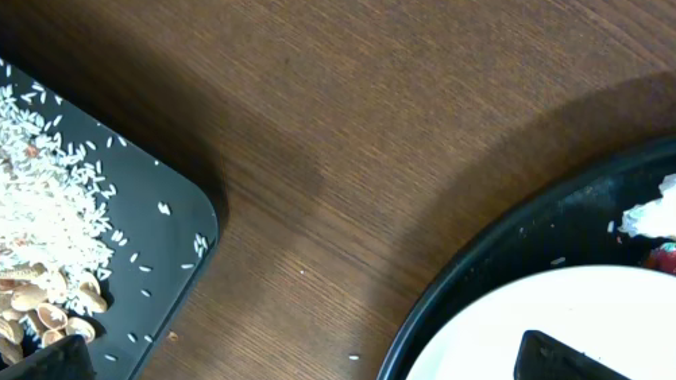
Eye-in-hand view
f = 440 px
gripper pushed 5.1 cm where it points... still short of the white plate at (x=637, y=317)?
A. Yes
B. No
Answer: A.
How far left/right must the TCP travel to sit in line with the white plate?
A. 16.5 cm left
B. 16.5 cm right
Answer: B.
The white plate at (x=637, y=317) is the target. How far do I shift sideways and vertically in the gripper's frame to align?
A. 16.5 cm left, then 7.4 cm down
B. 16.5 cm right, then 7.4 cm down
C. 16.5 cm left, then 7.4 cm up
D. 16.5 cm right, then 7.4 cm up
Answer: B.
